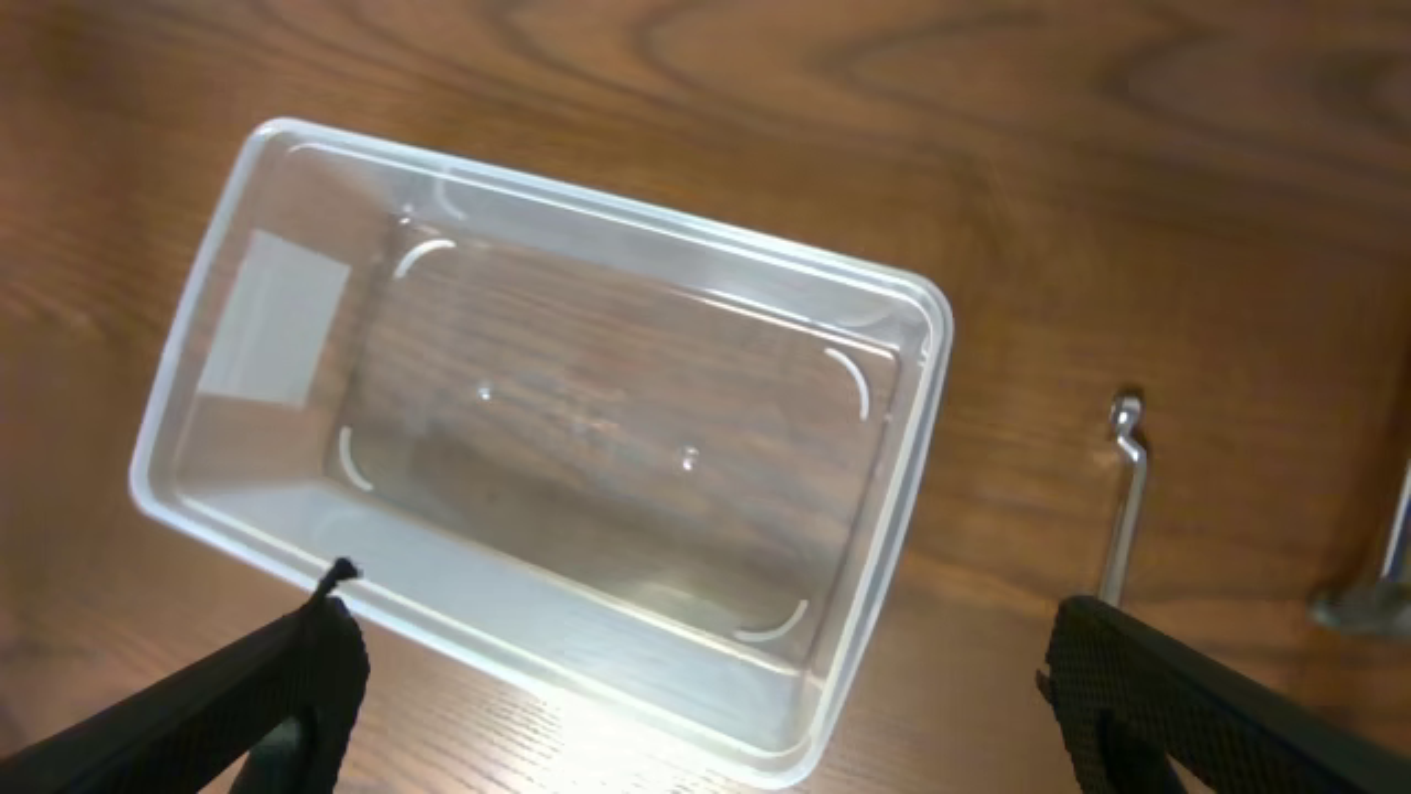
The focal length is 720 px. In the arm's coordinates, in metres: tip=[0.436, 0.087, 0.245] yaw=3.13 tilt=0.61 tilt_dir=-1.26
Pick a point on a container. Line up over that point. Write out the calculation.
Container: pixel (532, 389)
Going straight down, the gripper lands at: (814, 543)
Gap right in the image ≈ -0.147 m
Gap up in the image ≈ 0.077 m
Image right, in the arm's axes = (cos(yaw), sin(yaw)) = (cos(3.13), sin(3.13)) = (-1.000, 0.012)
Image up, in the arm's axes = (-sin(yaw), cos(yaw)) = (-0.012, -1.000)
Move = gap right × image right + gap up × image up = -0.147 × (-1.000, 0.012) + 0.077 × (-0.012, -1.000) = (0.146, -0.079) m
Target = tip + move = (0.436, 0.087) + (0.146, -0.079) = (0.582, 0.008) m
Length of the move = √(0.146² + (-0.079)²) = 0.166 m
Lined up before moving (within 0.02 m)? 0.166 ≥ 0.02, so no
